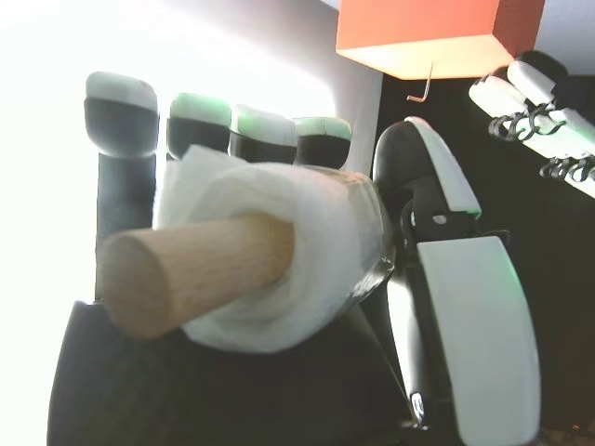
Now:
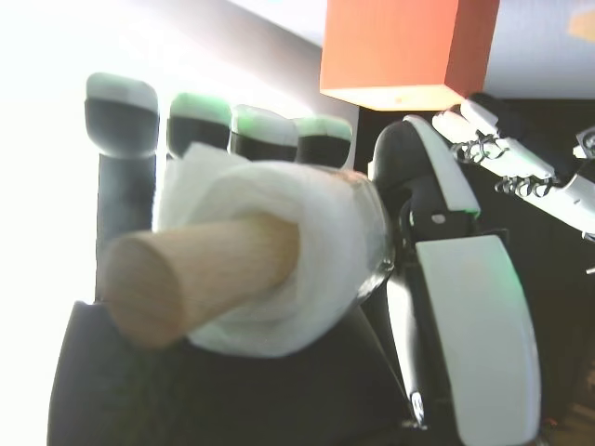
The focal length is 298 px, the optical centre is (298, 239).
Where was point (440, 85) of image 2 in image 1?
[487, 36]
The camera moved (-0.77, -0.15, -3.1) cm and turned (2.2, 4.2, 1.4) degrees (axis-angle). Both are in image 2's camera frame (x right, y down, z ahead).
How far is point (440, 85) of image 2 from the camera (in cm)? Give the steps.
Match in image 1: (487, 36)
Lens distortion: too large to triangulate
Depth ~ 17.8 cm
